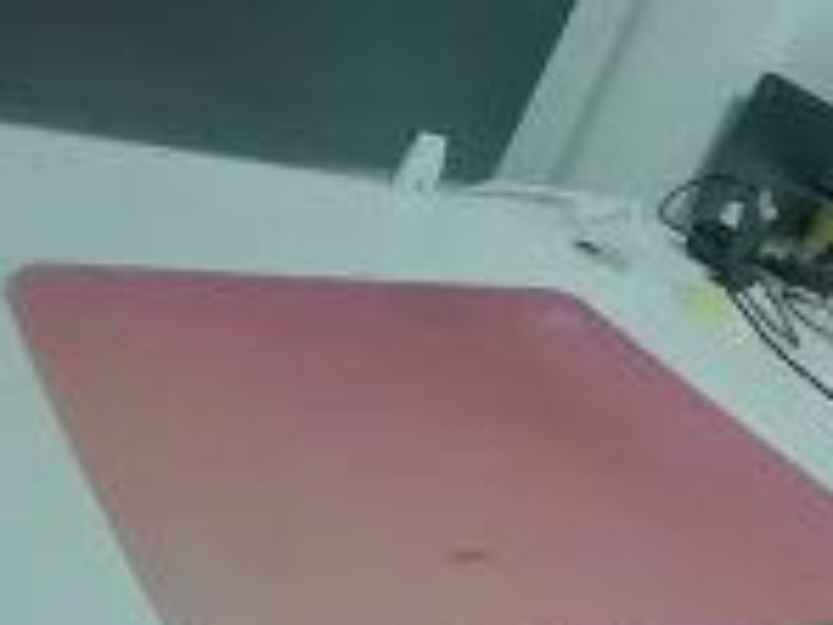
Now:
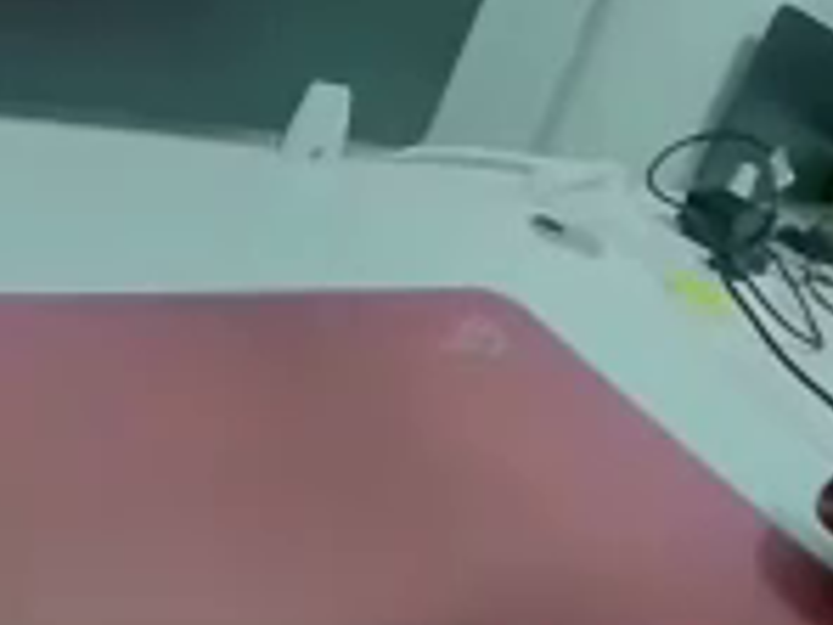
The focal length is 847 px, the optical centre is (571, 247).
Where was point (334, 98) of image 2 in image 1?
[435, 144]
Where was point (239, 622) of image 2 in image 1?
[482, 459]
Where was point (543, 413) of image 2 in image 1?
[614, 370]
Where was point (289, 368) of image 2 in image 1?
[456, 331]
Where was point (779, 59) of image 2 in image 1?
[763, 116]
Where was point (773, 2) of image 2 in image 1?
[758, 69]
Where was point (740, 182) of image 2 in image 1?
[730, 216]
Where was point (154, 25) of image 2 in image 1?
[319, 87]
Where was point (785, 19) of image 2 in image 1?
[768, 83]
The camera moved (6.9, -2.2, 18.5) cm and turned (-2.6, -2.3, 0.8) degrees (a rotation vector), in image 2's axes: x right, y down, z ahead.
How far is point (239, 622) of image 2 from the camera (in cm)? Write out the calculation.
Match in image 1: (482, 459)
Lens distortion: too large to triangulate
Depth ≈ 22.1 cm
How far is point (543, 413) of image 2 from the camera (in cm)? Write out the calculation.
Match in image 1: (614, 370)
Lens distortion: small
With the camera's turn undone = (614, 370) rotated by (2.6, 2.3, -0.8) degrees = (649, 330)
Disparity in x = 649 - 543 = 106 px
Pixels from centre = 649 - 571 = 78 px
Depth = (focal length * move right - pixels from centre * move ahead) / disparity = (847 * 6.9 - 78 * 18.5) / 106 = (5844.3 - 1443) / 106 = 4401.3 / 106 = 41.5 cm
